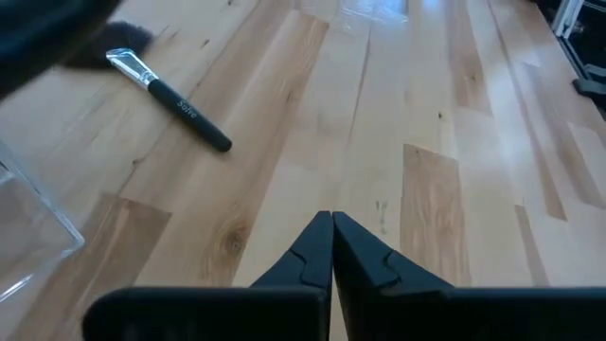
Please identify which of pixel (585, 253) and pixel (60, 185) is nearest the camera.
pixel (60, 185)
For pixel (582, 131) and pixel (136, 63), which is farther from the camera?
pixel (582, 131)
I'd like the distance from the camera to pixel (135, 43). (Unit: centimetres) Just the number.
24.0
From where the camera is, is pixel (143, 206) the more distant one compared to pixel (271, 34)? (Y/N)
N
